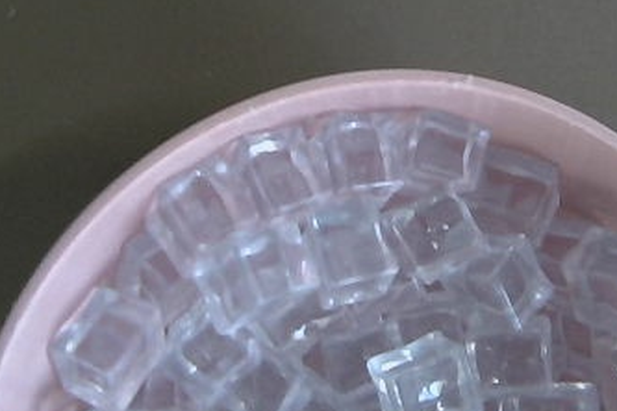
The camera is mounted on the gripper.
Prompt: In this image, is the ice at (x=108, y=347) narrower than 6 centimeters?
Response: yep

